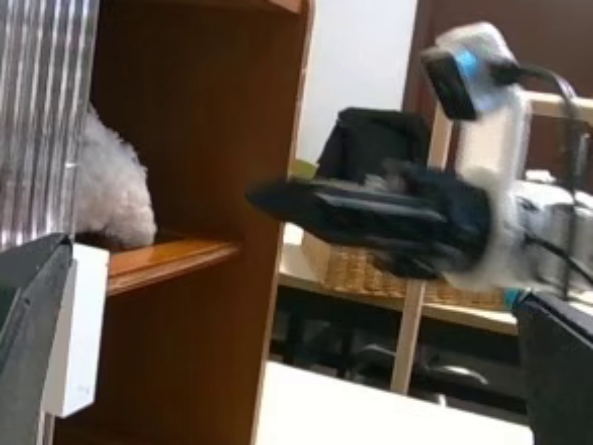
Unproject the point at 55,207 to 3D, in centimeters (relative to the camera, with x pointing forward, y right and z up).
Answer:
(30.9, -9.5, 0.6)

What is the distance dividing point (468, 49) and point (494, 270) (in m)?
0.114

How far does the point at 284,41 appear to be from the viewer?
0.517 m

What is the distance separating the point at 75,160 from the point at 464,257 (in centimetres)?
20.6

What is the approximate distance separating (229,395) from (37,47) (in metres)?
0.335

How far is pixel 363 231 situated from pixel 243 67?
17.4cm

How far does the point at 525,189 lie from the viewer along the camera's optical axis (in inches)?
16.66

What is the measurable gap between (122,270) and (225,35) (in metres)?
0.201

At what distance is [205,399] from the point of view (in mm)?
565

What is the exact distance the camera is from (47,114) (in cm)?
29.6

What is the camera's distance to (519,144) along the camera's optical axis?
1.364ft

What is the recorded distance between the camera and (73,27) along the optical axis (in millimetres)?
302

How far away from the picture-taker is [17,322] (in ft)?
0.262

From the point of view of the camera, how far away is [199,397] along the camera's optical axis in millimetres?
565

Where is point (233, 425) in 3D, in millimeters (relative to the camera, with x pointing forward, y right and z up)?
(563, -45, -145)

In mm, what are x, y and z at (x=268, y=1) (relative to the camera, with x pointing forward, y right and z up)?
(471, -17, 131)

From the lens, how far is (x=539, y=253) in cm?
42.3
